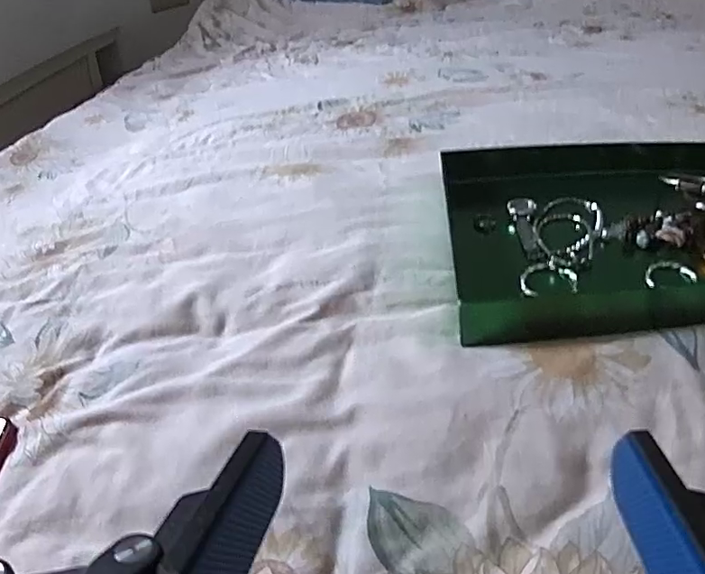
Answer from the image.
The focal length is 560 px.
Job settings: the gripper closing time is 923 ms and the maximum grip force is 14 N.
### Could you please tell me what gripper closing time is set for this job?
923 ms

### Depth reading at the spot at pixel <250, 214>, in millimetres? A rough figure will do.
511 mm

### The spot at pixel <580, 263> from the green tray at pixel <646, 312>, distance, in millimetres? A rough figure will do.
76 mm

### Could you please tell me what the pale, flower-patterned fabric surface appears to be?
A bedspread or bed sheet

### From the camera, how far is the green tray at pixel <646, 312>, in millimetres? A rough figure will do.
299 mm

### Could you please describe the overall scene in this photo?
A pale bedspread with a floral pattern covers most of the view, with a green tray of shiny jewellery-like items on the right. Two gripper fingers with blue ribbed pads reach in from the bottom edge. A small part of a red object shows at the left edge.

